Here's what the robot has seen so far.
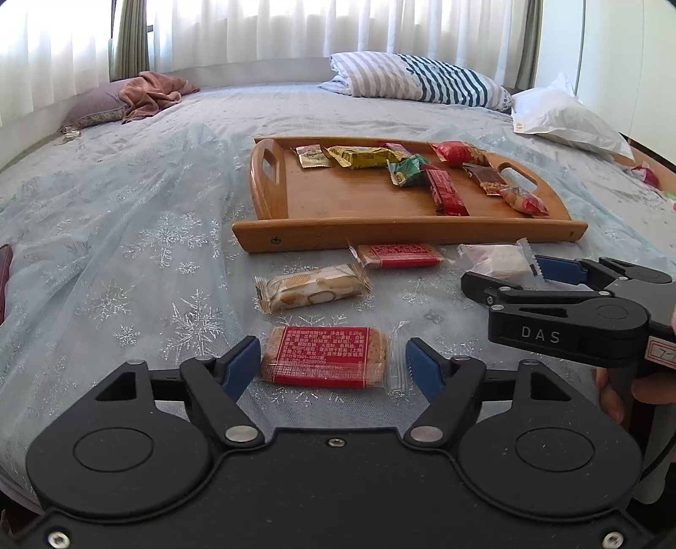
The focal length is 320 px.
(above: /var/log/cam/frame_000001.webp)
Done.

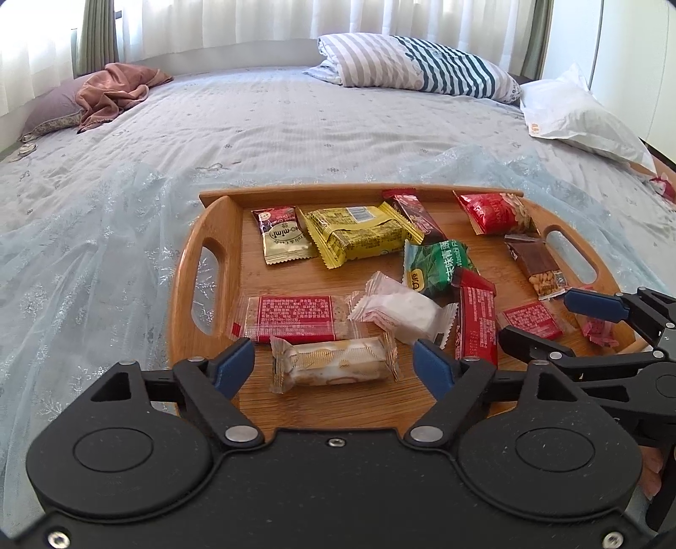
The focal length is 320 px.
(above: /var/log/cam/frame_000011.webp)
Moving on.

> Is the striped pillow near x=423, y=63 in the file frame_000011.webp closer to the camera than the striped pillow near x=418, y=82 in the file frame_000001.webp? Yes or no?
Yes.
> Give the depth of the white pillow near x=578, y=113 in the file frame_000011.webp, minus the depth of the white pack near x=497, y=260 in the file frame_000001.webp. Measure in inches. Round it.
18 in.
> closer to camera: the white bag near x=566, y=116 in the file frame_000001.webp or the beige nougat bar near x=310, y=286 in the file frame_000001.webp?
The beige nougat bar.
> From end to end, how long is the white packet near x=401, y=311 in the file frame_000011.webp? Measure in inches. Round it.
Approx. 2 in.
